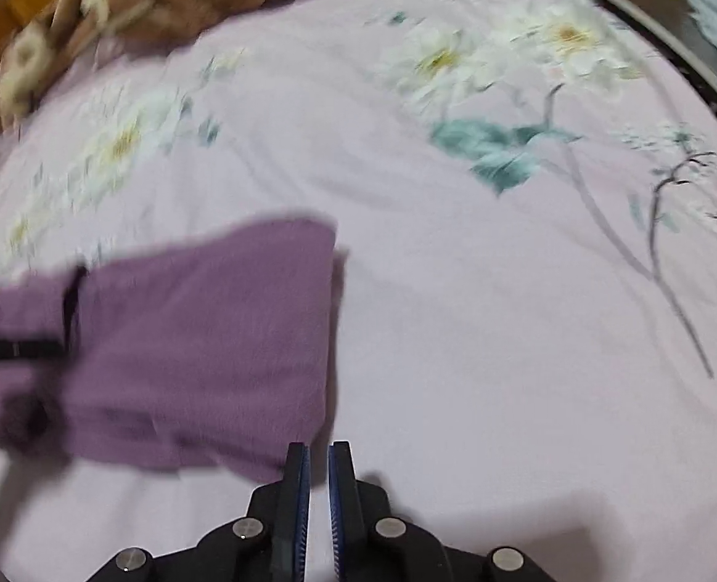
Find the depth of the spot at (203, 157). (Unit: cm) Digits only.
32.9
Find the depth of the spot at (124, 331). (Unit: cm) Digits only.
20.9
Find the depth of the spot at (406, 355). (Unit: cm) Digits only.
19.2
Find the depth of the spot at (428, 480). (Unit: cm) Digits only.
15.9
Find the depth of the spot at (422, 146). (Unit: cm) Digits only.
27.8
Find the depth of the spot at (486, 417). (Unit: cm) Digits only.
16.8
